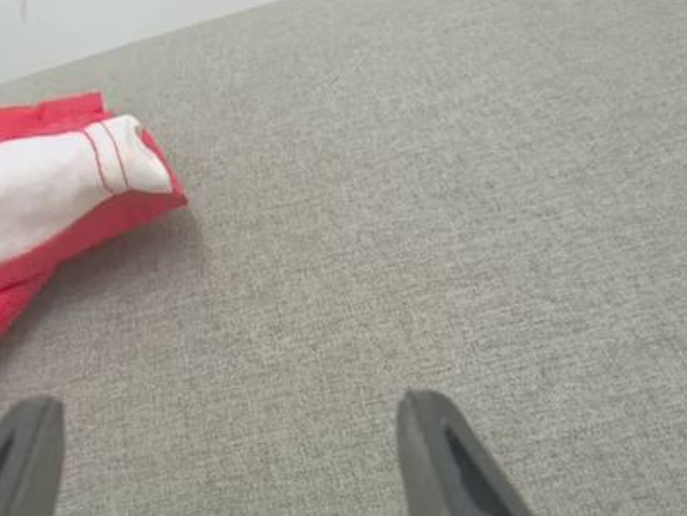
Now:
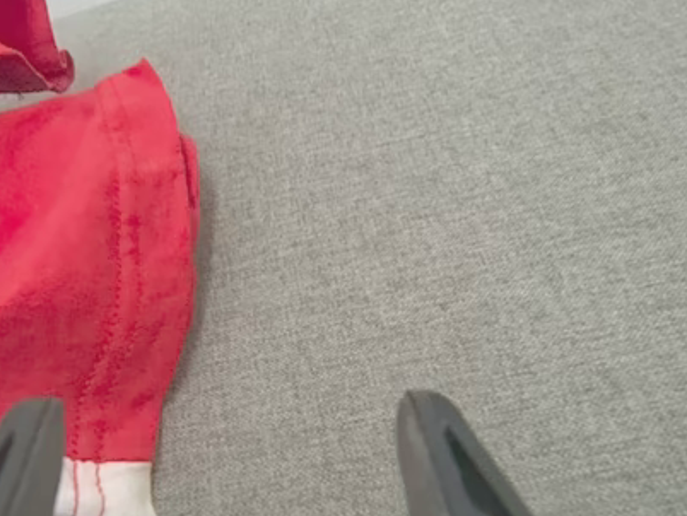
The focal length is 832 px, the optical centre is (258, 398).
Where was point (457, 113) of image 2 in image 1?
[337, 180]
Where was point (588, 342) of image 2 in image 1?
[431, 376]
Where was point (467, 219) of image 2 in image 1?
[339, 272]
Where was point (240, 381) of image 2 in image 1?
[138, 413]
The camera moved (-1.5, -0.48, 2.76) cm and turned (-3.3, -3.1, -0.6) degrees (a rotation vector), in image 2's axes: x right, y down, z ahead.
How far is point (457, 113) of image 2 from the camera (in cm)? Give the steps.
In image 1: (337, 180)
Lens distortion: small
Corrected for the turn = (337, 180) rotated by (3.3, 3.1, 0.6) degrees = (387, 127)
Parallax in x = 387 - 457 = -70 px
Pixels from centre = 387 - 258 = 129 px
Depth = (focal length * move right - pixels from centre * move ahead) / parallax = (832 * (-1.5) - 129 * 2.76) / (-70) = (-1248 - 356.04) / (-70) = -1604.04 / (-70) = 22.9 cm
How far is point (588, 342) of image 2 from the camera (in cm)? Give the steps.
In image 1: (431, 376)
Lens distortion: small
Corrected for the turn = (431, 376) rotated by (3.3, 3.1, 0.6) degrees = (480, 329)
Parallax in x = 480 - 588 = -108 px
Pixels from centre = 480 - 258 = 222 px
Depth = (focal length * move right - pixels from centre * move ahead) / parallax = (832 * (-1.5) - 222 * 2.76) / (-108) = (-1248 - 612.72) / (-108) = -1860.72 / (-108) = 17.2 cm
